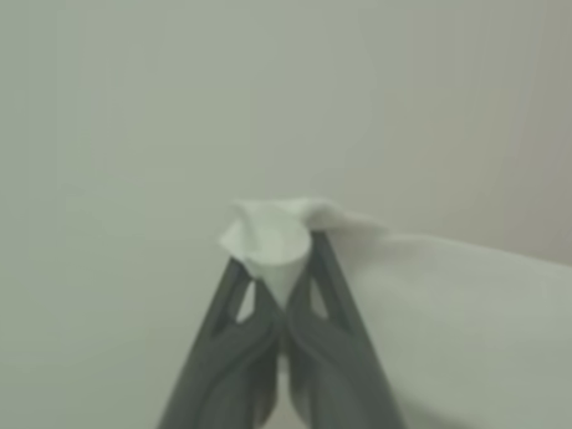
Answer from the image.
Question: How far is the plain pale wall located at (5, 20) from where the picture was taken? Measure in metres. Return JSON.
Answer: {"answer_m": 0.270}

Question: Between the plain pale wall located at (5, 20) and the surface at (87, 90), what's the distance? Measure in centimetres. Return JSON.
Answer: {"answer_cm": 4.6}

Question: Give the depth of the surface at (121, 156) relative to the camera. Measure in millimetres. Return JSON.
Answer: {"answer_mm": 281}

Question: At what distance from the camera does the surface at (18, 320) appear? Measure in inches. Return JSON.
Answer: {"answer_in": 11.6}

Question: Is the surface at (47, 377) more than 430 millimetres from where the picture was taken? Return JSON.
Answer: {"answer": false}

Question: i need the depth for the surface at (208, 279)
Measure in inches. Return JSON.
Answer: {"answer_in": 11.5}

